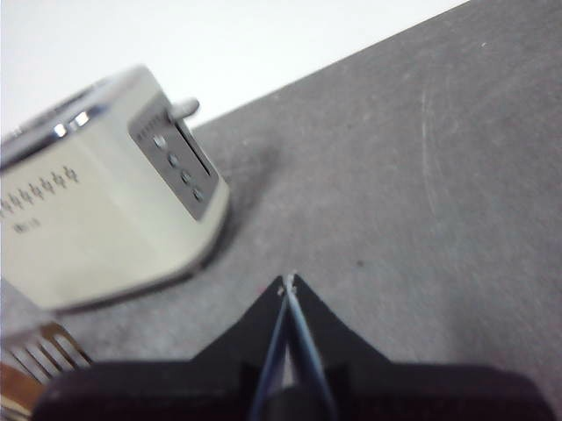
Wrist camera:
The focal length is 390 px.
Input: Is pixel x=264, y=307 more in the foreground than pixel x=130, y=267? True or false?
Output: true
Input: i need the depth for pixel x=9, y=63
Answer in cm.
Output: 78.4 cm
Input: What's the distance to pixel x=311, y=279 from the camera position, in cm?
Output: 32.9 cm
